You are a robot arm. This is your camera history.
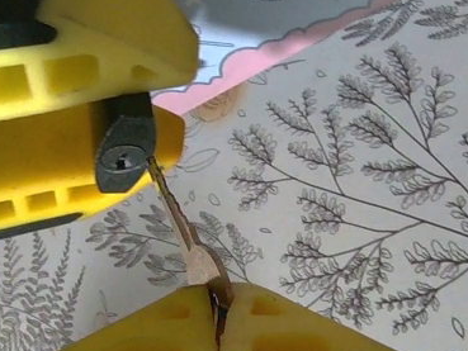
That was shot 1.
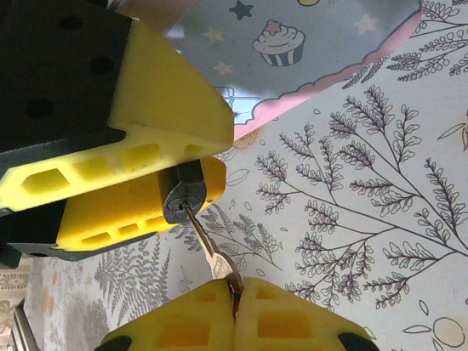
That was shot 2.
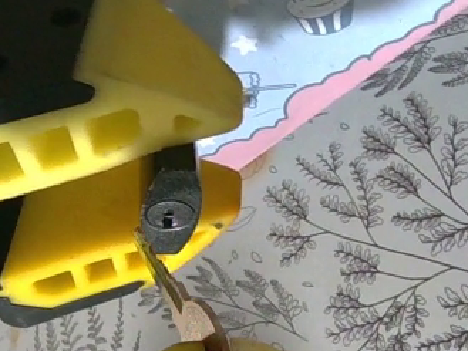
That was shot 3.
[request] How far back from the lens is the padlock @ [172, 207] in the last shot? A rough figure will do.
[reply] around 117 mm
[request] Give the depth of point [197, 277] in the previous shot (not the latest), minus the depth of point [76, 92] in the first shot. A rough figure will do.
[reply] 121 mm
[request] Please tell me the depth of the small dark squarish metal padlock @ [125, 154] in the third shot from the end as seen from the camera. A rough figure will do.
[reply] around 112 mm
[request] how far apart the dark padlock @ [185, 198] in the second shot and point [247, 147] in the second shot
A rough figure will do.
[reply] around 98 mm
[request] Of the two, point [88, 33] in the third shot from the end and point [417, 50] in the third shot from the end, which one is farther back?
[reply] point [417, 50] in the third shot from the end
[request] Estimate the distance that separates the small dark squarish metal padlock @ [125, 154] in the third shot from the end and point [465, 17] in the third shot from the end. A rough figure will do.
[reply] around 112 mm
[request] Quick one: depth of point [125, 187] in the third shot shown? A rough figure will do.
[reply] around 136 mm
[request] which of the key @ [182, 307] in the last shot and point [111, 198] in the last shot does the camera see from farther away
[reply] point [111, 198] in the last shot
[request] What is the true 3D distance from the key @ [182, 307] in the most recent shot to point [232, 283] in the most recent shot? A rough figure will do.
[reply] around 146 mm
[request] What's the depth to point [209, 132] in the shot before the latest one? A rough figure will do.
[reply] around 88 mm
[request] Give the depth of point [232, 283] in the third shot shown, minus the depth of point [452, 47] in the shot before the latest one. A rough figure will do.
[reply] 118 mm
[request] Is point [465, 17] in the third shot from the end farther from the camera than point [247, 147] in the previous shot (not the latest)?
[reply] no
